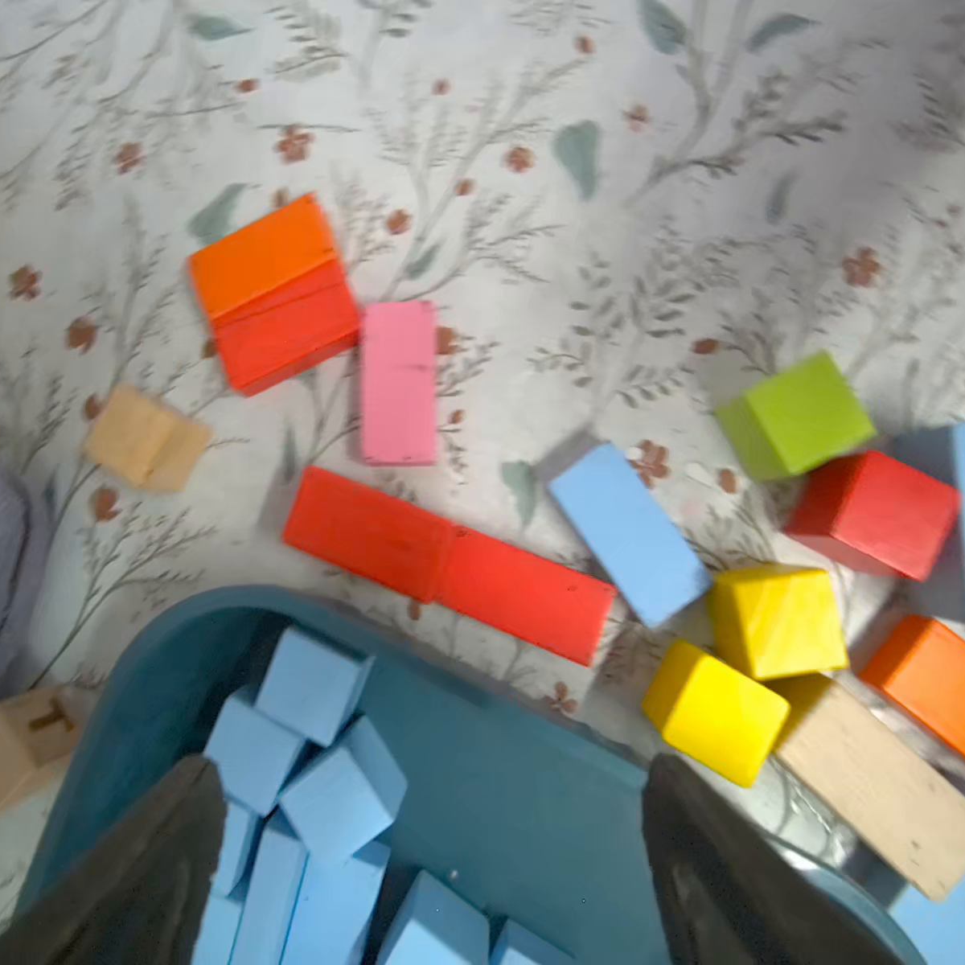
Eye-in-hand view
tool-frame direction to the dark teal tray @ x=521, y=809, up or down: down
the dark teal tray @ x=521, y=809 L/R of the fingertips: right
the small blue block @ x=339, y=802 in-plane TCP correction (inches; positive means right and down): (-1, 3)
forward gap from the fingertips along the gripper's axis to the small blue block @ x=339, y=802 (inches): 2
